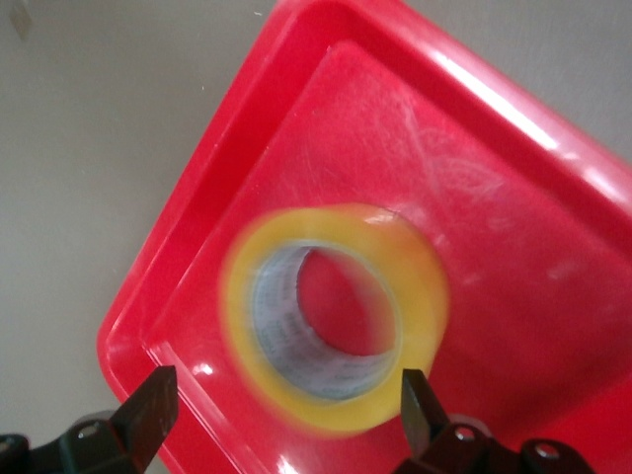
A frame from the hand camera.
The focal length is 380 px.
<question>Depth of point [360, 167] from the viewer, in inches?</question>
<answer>8.4 inches</answer>
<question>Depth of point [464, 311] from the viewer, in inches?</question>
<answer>7.9 inches</answer>
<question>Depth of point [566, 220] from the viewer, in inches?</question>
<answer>6.8 inches</answer>
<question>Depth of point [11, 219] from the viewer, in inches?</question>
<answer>15.3 inches</answer>
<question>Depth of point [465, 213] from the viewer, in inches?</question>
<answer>7.6 inches</answer>
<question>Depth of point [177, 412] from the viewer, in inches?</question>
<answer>6.0 inches</answer>
